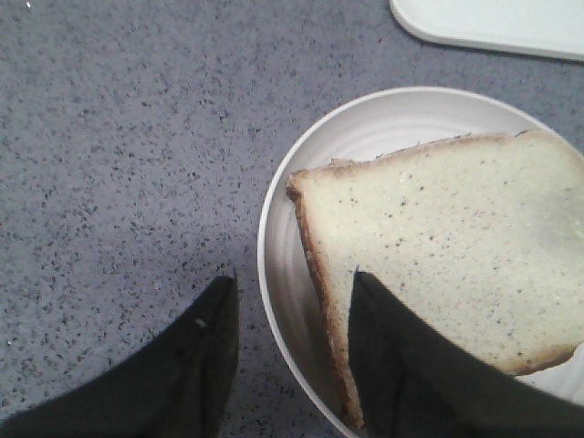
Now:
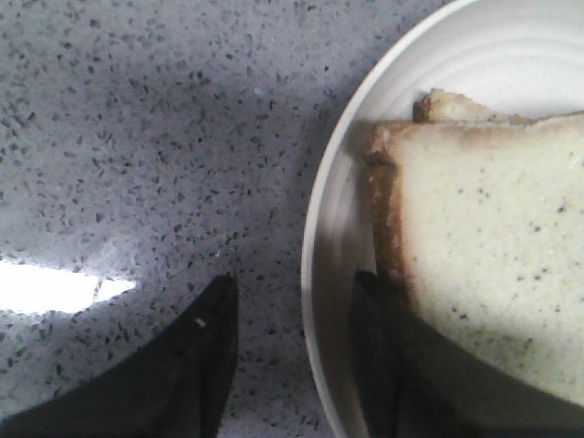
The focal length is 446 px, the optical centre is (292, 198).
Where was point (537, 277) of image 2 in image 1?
[397, 245]
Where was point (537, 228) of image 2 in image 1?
[390, 215]
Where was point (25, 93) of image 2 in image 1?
[91, 198]
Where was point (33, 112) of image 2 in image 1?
[95, 208]
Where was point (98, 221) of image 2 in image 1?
[134, 267]
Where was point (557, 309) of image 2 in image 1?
[416, 263]
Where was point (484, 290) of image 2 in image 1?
[365, 256]
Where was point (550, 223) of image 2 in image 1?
[398, 211]
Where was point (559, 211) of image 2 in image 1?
[402, 204]
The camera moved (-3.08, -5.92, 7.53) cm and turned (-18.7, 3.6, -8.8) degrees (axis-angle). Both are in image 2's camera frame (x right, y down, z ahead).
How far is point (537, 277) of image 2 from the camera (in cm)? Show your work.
Same point in image 1: (397, 245)
Lens distortion: small
Corrected for the turn = (397, 245) rotated by (18.7, -3.6, 8.8) degrees = (372, 112)
Parallax in x = 372 - 537 = -165 px
Pixels from centre = 372 - 292 = 80 px
Depth = (focal length * move right - pixels from centre * move ahead) / parallax = (446 * (-3.08) - 80 * 7.53) / (-165) = (-1373.68 - 602.4) / (-165) = -1976.08 / (-165) = 12.0 cm
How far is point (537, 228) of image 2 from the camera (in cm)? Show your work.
Same point in image 1: (390, 215)
Lens distortion: small
Corrected for the turn = (390, 215) rotated by (18.7, -3.6, 8.8) degrees = (371, 80)
Parallax in x = 371 - 537 = -166 px
Pixels from centre = 371 - 292 = 79 px
Depth = (focal length * move right - pixels from centre * move ahead) / parallax = (446 * (-3.08) - 79 * 7.53) / (-166) = (-1373.68 - 594.87) / (-166) = -1968.55 / (-166) = 11.9 cm
